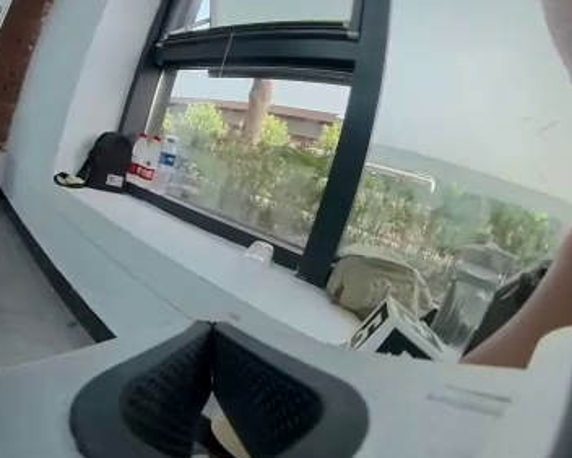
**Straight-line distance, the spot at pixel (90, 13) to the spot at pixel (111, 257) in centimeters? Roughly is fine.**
103 centimetres

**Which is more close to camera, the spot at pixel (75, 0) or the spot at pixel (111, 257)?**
The spot at pixel (111, 257)

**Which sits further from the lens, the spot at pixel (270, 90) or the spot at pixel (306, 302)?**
The spot at pixel (270, 90)

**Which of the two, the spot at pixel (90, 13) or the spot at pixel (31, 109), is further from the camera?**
The spot at pixel (31, 109)

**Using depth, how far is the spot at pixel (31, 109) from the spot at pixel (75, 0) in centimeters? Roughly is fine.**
65 centimetres

